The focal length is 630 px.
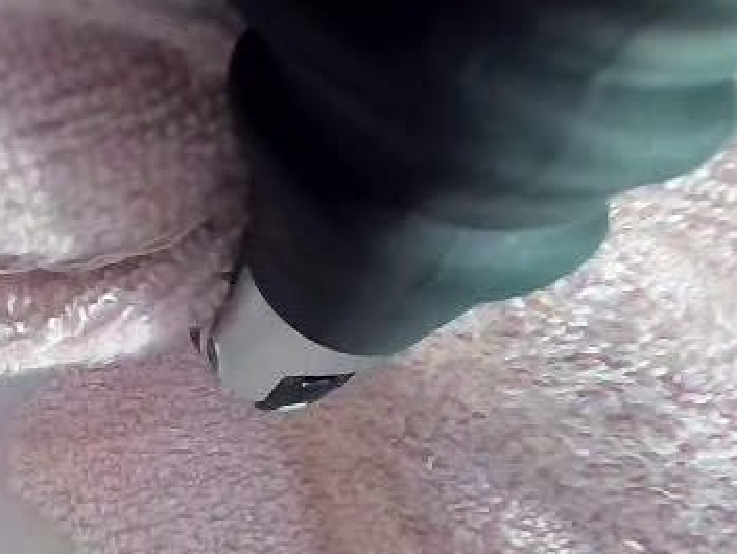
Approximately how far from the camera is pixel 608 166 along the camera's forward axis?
69 millimetres

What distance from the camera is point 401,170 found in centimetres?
6.7

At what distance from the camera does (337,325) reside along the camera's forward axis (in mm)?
74

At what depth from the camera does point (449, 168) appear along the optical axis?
0.214 ft

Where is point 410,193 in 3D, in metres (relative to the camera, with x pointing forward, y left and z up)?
(0.069, -0.004, 0.009)

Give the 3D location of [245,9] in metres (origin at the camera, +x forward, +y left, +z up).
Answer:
(0.068, 0.014, 0.030)

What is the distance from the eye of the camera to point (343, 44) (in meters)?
0.061

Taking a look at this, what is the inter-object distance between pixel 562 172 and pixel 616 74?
0.011m

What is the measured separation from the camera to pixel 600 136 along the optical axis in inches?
2.55

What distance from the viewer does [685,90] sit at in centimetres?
6.5

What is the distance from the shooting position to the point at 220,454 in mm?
132

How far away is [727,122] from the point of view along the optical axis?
73mm

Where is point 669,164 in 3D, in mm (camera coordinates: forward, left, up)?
(73, -31, 12)
